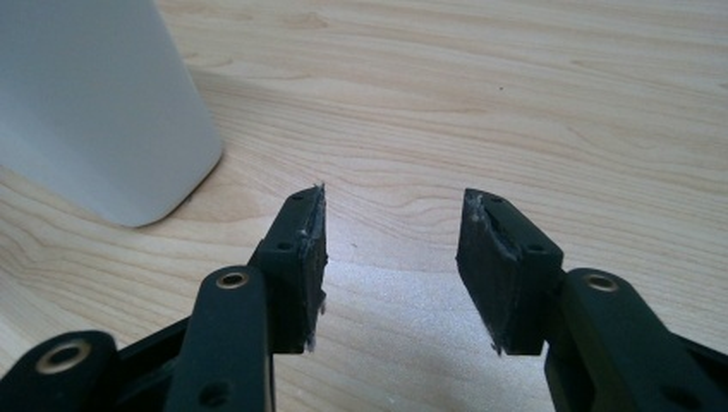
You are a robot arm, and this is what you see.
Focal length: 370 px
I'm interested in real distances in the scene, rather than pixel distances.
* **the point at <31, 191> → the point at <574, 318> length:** 26.5 centimetres
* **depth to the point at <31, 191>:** 20.7 centimetres
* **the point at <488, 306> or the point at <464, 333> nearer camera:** the point at <488, 306>
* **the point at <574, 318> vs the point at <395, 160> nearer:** the point at <574, 318>
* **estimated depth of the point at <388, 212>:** 17.6 centimetres
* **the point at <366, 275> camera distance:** 15.8 centimetres
